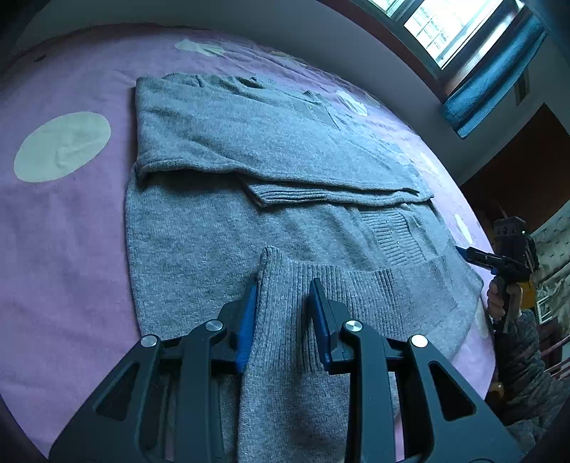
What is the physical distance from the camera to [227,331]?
0.246 feet

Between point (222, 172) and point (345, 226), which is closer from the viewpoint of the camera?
point (222, 172)

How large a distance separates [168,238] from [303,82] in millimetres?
442

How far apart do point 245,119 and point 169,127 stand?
82 millimetres

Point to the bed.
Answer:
(64, 221)

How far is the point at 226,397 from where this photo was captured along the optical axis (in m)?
0.078

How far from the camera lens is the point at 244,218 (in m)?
0.143

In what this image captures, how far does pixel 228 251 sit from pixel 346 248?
0.094 meters

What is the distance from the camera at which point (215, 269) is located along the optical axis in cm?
11.5

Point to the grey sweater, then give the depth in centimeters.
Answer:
(221,228), 13.0 centimeters

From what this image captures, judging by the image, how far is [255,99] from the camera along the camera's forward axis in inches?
9.73

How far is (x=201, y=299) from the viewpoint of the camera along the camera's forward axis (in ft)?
0.335

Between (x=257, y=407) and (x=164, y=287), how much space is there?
0.075 metres

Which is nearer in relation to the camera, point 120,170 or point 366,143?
point 120,170

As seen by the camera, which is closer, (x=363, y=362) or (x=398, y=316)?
(x=363, y=362)

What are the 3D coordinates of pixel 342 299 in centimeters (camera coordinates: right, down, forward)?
(3.8, 4.6, 13.4)

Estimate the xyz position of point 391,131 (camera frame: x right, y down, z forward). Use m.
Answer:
(0.310, -0.284, 0.533)

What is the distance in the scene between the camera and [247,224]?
141 mm

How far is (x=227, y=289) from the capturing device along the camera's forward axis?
0.112 metres
